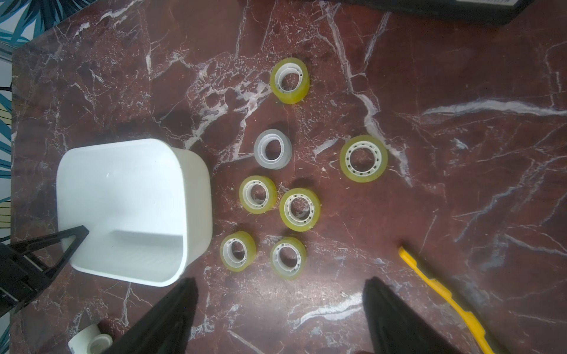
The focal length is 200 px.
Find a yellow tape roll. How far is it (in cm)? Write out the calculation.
Position in the image: (290, 65)
Edges: (280, 61), (300, 100)
Size in the image = sqrt((300 - 280)^2 + (100 - 61)^2) = 44 px
Physical size ≈ 5.2 cm
Depth = focal length * physical size / size in the image = 200 * 5.2 / 44 = 23.6 cm
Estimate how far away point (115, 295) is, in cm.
35.3
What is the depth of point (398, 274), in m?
0.216
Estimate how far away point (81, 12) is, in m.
0.415
